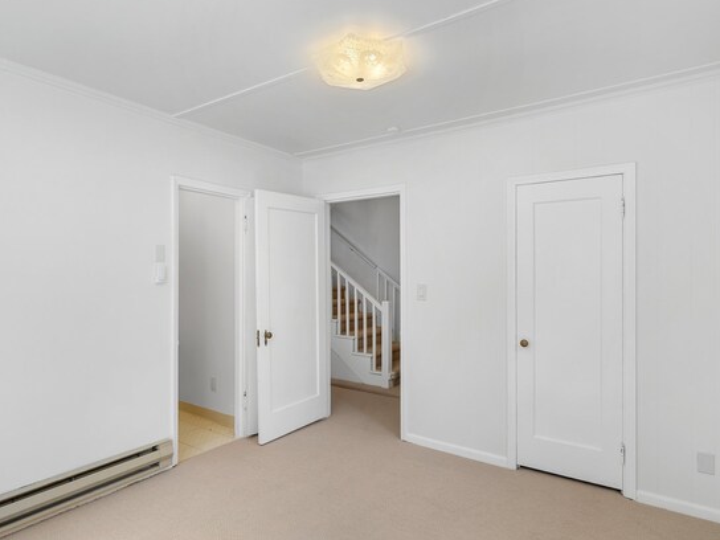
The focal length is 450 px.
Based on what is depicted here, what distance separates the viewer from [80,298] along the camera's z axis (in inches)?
102

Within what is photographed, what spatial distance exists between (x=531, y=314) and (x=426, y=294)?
80cm

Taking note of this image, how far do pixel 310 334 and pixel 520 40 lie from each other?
9.03 ft

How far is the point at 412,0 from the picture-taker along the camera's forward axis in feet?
5.92

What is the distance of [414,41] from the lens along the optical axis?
213 centimetres

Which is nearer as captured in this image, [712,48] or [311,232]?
[712,48]

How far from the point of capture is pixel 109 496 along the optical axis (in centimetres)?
266

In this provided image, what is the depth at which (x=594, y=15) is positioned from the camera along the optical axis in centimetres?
194

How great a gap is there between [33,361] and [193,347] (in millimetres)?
1891

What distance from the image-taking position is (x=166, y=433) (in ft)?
10.0

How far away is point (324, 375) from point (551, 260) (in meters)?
2.23

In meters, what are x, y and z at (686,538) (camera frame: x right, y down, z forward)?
(1.68, 1.39, 2.31)

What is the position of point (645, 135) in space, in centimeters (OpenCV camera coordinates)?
(168, -79, 272)

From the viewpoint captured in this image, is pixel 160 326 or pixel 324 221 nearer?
pixel 160 326

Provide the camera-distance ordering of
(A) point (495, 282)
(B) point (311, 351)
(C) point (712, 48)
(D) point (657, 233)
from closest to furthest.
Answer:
(C) point (712, 48) < (D) point (657, 233) < (A) point (495, 282) < (B) point (311, 351)

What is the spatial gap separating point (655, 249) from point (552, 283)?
0.60m

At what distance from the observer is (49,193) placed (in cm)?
249

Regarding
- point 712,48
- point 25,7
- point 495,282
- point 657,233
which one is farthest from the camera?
point 495,282

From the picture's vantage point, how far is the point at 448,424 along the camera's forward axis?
11.2ft

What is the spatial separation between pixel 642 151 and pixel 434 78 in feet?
4.33

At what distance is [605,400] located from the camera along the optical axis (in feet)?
9.23

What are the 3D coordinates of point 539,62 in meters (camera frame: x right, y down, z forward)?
(0.92, -1.06, 2.38)

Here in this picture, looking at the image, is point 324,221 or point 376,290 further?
point 376,290
